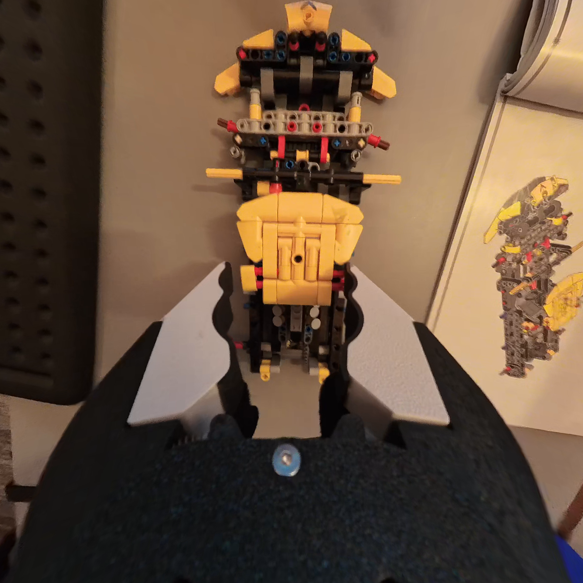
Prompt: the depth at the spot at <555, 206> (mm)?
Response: 189

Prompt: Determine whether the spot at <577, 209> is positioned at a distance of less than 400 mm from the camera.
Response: Yes

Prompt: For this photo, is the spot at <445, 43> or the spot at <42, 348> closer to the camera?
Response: spot at <445, 43>

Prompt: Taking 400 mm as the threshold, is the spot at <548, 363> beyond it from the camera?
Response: No

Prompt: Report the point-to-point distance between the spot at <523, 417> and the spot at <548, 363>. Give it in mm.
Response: 57

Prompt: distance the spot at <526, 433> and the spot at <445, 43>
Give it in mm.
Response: 340

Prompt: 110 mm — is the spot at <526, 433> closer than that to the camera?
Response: No

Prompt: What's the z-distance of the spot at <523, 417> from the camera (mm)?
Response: 233

